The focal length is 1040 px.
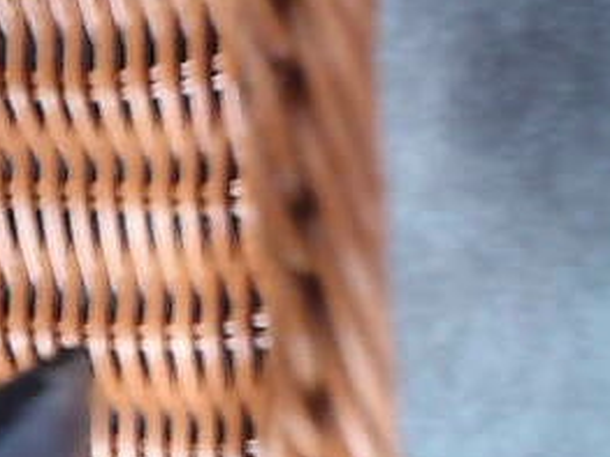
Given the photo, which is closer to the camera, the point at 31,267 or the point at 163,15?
the point at 163,15

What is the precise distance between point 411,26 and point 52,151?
0.219 ft

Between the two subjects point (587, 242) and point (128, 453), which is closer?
point (587, 242)

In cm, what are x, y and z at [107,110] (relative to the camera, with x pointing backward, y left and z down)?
(-17.9, 3.3, -2.0)

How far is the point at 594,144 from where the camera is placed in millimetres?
162

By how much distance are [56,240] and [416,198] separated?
0.064 metres

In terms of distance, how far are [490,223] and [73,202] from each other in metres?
0.072

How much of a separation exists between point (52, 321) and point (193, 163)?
0.042 metres

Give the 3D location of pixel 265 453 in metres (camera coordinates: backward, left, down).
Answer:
(-0.102, 0.004, 0.021)

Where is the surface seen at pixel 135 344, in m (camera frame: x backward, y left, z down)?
(-0.189, 0.030, 0.020)

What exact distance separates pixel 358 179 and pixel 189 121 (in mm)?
39

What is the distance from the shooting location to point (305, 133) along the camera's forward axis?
0.150m

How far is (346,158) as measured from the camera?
15.0cm

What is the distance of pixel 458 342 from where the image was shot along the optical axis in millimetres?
180

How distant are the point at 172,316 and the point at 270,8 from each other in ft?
0.210

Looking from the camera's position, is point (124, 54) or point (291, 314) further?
point (124, 54)

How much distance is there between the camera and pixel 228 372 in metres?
0.186

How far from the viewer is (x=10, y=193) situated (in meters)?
0.190

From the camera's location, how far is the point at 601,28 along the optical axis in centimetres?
15.6

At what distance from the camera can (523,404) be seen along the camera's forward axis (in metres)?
0.180

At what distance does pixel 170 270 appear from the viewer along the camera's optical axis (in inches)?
7.21
